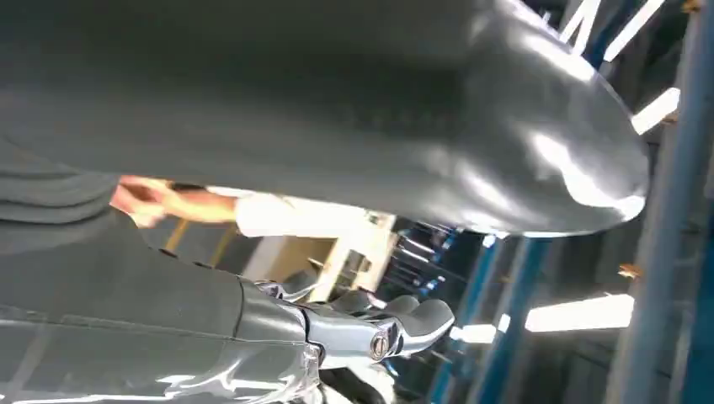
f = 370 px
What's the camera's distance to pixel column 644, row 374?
76.2 inches
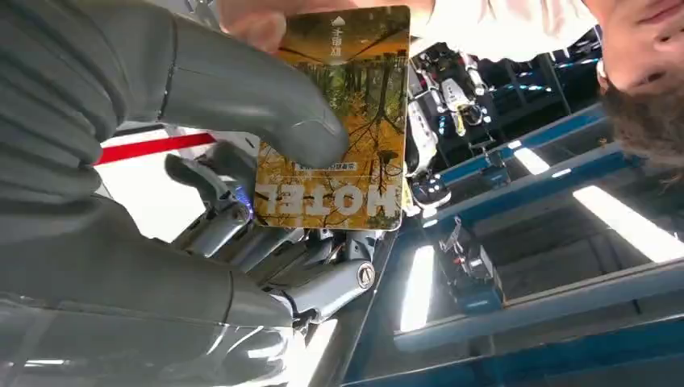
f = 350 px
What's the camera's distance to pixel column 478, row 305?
82.8 inches
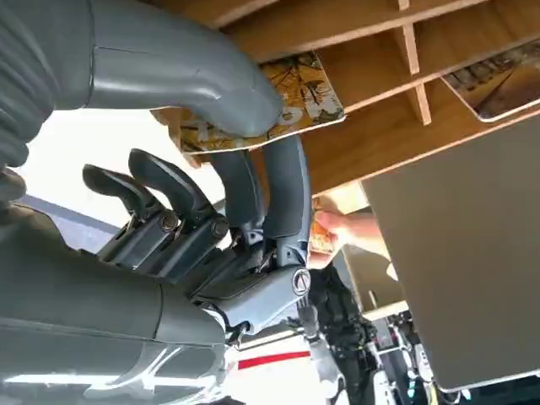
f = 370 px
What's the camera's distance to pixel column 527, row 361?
8.1 inches
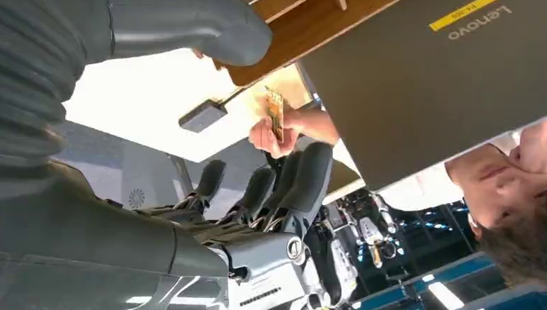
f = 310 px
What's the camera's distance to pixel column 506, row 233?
20.7 inches
